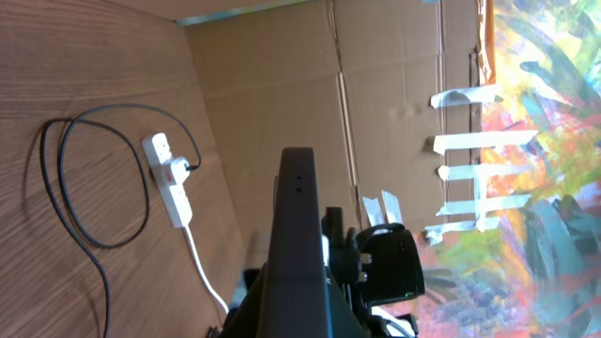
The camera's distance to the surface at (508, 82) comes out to 36.0 inches.
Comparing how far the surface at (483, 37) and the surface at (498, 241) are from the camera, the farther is the surface at (498, 241).
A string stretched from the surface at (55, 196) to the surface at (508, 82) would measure 44.1 inches.
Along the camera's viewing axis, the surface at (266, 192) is 41.9 inches out.
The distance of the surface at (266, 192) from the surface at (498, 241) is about 33.8 inches.
